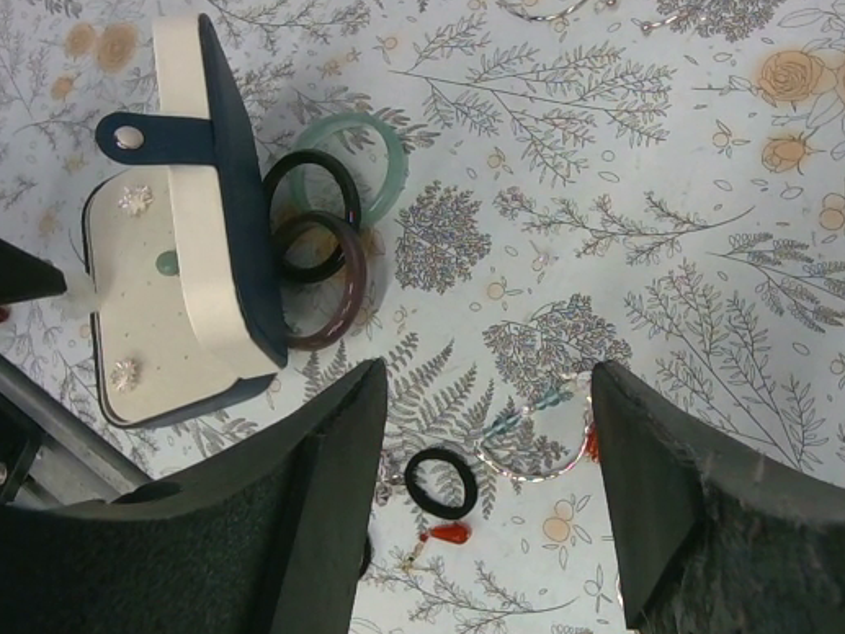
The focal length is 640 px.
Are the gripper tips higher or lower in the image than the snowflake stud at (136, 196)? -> Lower.
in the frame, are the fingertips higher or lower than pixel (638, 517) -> Higher.
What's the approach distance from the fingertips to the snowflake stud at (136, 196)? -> Approximately 20.9 cm.
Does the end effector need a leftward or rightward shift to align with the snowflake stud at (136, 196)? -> Left.
